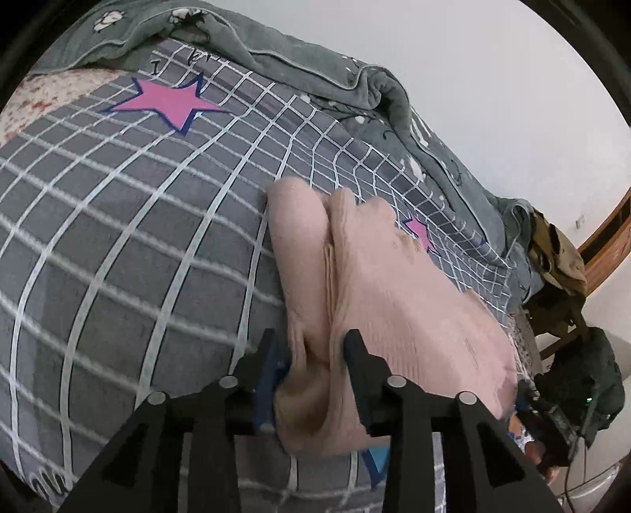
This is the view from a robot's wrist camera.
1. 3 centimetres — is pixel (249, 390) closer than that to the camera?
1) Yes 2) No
2
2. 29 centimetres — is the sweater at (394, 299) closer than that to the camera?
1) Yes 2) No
1
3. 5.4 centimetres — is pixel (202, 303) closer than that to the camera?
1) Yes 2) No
2
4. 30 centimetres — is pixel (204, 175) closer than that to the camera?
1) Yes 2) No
1
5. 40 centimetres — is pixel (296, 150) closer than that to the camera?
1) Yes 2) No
1
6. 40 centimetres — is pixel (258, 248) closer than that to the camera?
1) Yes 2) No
1
